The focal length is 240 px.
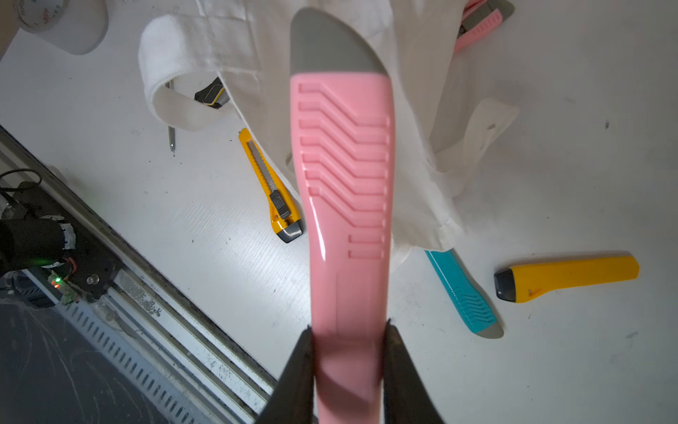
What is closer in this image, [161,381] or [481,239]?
[481,239]

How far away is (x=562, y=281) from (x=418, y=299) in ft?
0.540

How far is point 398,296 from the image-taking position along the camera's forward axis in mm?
302

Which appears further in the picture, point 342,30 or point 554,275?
point 554,275

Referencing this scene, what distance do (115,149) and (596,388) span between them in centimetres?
69.4

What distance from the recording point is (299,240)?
31.6 centimetres

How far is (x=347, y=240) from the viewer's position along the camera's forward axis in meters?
0.075

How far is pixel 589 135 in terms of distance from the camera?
284 millimetres

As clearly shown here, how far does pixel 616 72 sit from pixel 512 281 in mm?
265

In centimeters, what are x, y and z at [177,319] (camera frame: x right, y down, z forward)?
(-23.6, 14.7, 33.6)

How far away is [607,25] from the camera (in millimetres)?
285

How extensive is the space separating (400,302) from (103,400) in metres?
0.446

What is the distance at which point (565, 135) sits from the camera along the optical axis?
0.941 ft

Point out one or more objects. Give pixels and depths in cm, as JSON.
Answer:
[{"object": "art knife", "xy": [344, 206], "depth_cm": 7.3}]

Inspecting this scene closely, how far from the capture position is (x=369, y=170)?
0.072 meters

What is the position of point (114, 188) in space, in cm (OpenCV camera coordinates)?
(-33.6, -2.7, 34.7)

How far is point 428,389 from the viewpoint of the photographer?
11.66 inches

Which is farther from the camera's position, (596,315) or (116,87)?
(116,87)
